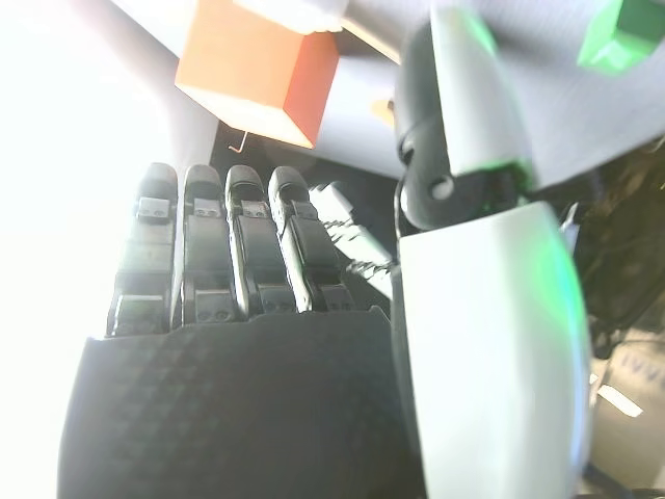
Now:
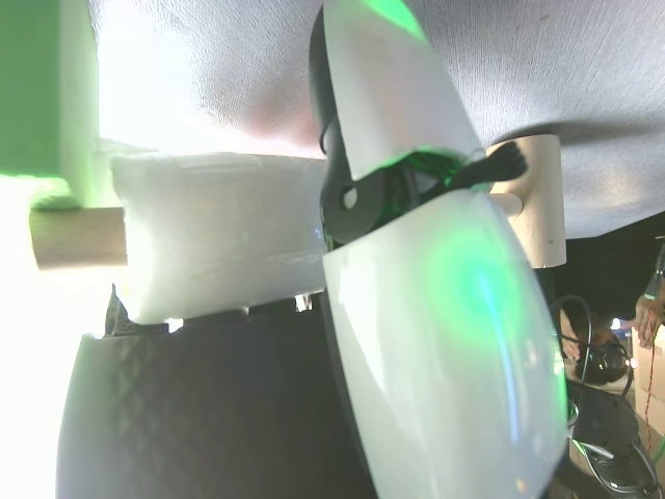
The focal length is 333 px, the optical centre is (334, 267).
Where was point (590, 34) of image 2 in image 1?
out of view
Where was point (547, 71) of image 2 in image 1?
out of view
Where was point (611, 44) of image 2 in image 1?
out of view
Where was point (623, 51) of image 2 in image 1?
out of view
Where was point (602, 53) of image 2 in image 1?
out of view
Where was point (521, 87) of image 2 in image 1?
out of view
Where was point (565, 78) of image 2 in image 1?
out of view
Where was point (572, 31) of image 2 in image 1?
out of view
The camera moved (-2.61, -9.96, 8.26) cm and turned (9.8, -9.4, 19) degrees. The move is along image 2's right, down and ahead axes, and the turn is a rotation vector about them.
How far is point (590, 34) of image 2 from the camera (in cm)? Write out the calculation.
Match in image 1: out of view, so can't triangulate
Depth ≈ 9.9 cm
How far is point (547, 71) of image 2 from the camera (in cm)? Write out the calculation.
Match in image 1: out of view, so can't triangulate
Depth ≈ 11.7 cm
